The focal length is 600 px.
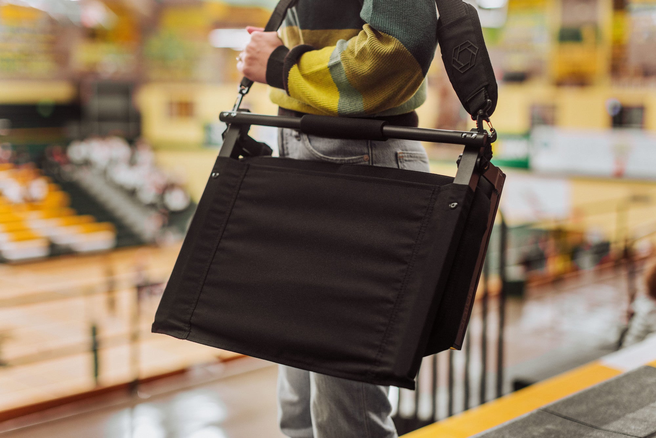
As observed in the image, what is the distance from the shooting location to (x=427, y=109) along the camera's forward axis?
13250 millimetres

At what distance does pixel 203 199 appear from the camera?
1.12 metres

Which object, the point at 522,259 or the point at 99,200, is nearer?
the point at 522,259

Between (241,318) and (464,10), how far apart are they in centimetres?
63

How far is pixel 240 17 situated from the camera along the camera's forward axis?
16297mm

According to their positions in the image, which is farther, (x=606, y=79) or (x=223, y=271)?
(x=606, y=79)

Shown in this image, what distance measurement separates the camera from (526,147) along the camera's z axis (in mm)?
11375

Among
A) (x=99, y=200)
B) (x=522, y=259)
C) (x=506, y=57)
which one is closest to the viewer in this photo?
(x=522, y=259)

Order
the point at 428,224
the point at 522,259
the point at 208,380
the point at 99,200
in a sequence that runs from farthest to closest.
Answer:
the point at 99,200, the point at 522,259, the point at 208,380, the point at 428,224

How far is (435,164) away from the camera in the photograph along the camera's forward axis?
38.9ft

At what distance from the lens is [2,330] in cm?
809

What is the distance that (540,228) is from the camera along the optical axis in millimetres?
9461

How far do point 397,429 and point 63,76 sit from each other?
17411 mm

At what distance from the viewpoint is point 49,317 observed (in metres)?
9.22

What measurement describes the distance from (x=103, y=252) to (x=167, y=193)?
10.7ft

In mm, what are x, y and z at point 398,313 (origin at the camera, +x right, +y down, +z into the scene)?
(106, 143, 911)

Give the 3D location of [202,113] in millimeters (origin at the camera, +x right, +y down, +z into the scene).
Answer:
(-3634, -3045, 17422)

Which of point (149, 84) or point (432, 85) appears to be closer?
point (432, 85)

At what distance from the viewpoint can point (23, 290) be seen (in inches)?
445

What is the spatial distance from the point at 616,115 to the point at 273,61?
10.8 m

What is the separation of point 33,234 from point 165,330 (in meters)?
13.8

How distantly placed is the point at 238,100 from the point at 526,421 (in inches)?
40.5

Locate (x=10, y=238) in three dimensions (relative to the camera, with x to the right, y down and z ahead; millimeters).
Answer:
(-6760, 423, 12828)
